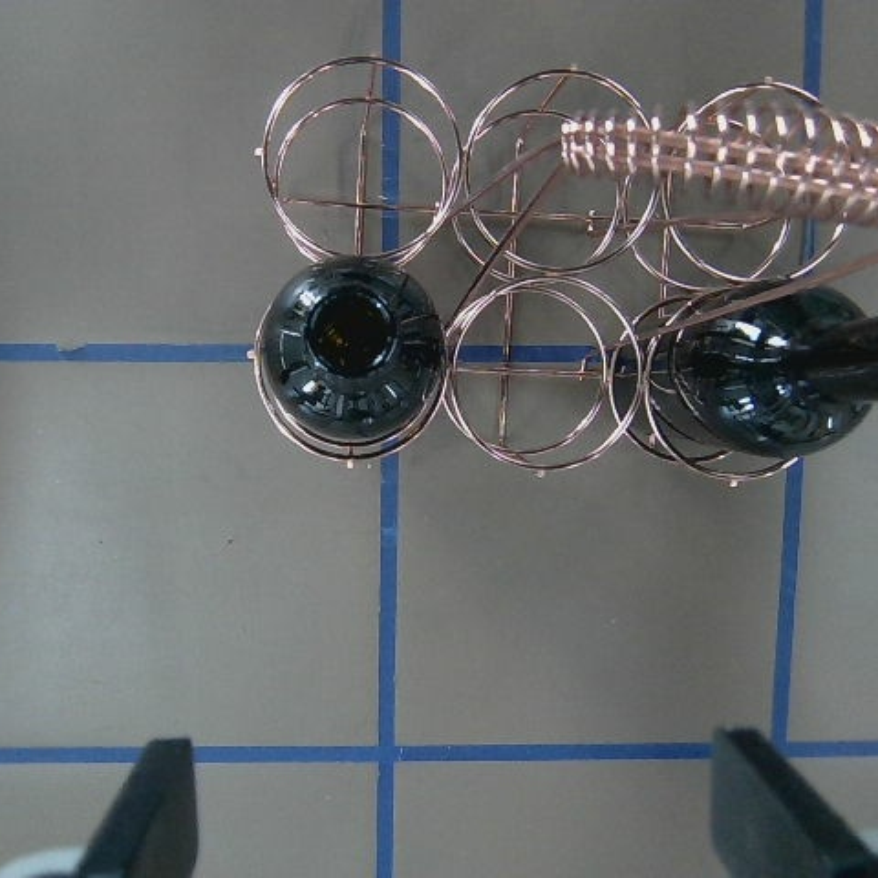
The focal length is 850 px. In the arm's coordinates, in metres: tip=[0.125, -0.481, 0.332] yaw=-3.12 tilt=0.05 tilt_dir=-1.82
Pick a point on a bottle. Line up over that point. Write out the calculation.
Bottle: pixel (780, 375)
Spot straight below the gripper: (399, 514)
Error right in the image ≈ 0.136 m
Error up in the image ≈ 0.073 m
Image right, in the arm's axes = (cos(yaw), sin(yaw)) = (cos(-3.12), sin(-3.12)) = (-1.000, -0.022)
Image up, in the arm's axes = (-sin(yaw), cos(yaw)) = (0.022, -1.000)
Move = error right × image right + error up × image up = 0.136 × (-1.000, -0.022) + 0.073 × (0.022, -1.000) = (-0.134, -0.076) m
Goal = tip + move = (0.125, -0.481) + (-0.134, -0.076) = (-0.009, -0.557) m
Distance to move = √((-0.134)² + (-0.076)²) = 0.154 m
Lined up before the move (within 0.02 m)? 0.154 ≥ 0.02, so no
